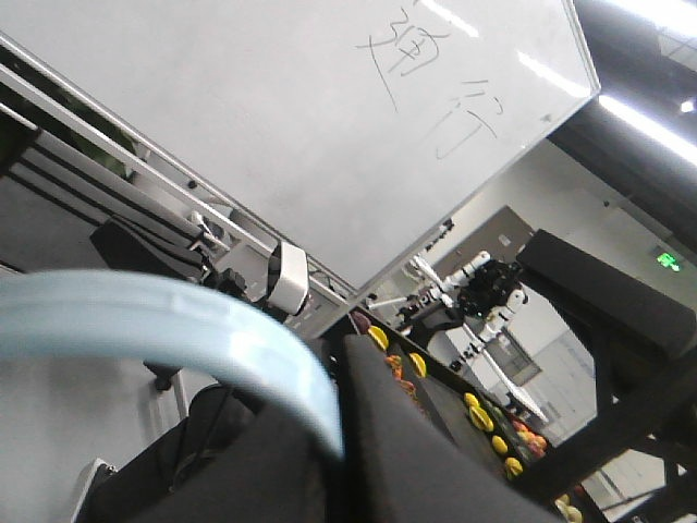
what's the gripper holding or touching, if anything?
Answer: looks like a pale blue curved thing, maybe a handle, but it's too blurry to be sure
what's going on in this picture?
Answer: it's a tilted view of an indoor space with a whiteboard, some robot arms, and a display of what looks like fruit, with a blurry pale blue curved thing up close.
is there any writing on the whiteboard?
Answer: yes, a couple of handwritten characters
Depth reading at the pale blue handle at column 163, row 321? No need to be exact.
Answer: Approx. 6 cm.
